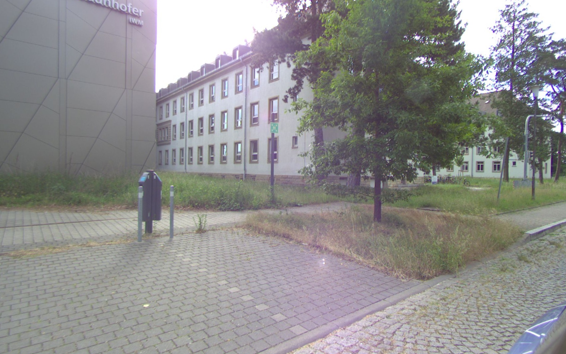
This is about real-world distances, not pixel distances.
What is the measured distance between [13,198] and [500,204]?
16955 mm

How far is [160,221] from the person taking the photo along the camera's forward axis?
859 cm

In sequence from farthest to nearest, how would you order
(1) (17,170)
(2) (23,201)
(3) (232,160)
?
(3) (232,160) → (1) (17,170) → (2) (23,201)

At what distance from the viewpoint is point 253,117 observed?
31517 mm

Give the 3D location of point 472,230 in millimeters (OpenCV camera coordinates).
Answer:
(4075, 1092, 6991)

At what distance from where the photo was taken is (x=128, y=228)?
7.66 m

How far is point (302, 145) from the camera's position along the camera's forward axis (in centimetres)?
2530

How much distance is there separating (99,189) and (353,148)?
9.50 m

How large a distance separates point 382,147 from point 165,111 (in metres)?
46.8

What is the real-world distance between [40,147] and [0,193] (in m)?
3.70

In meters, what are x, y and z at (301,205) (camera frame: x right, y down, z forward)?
(0.74, 1.09, 13.02)

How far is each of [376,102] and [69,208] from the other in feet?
31.1

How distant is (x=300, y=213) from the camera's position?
32.5 ft

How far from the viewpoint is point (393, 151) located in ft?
23.3

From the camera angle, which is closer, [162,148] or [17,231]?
[17,231]

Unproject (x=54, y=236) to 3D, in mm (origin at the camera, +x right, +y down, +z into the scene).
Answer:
(-4726, 1188, 6595)

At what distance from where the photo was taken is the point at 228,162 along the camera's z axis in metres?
34.1

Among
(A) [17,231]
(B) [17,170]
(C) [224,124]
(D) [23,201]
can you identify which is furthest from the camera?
(C) [224,124]

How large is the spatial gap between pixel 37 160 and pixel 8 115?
200 cm

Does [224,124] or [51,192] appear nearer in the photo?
[51,192]

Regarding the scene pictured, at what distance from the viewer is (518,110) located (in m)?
40.4

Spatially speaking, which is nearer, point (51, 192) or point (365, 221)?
point (365, 221)

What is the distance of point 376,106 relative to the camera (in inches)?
341
